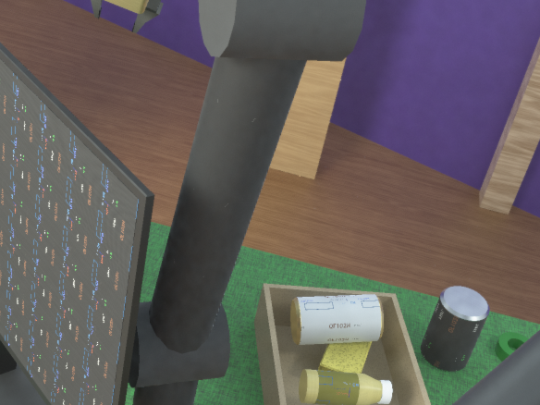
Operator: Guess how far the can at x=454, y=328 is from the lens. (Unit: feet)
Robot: about 4.1 feet
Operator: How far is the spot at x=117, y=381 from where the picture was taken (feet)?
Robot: about 2.7 feet
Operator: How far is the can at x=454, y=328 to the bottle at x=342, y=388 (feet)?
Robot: about 0.7 feet
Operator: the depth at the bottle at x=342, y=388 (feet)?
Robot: about 3.6 feet
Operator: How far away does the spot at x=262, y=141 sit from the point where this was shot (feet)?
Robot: about 2.4 feet
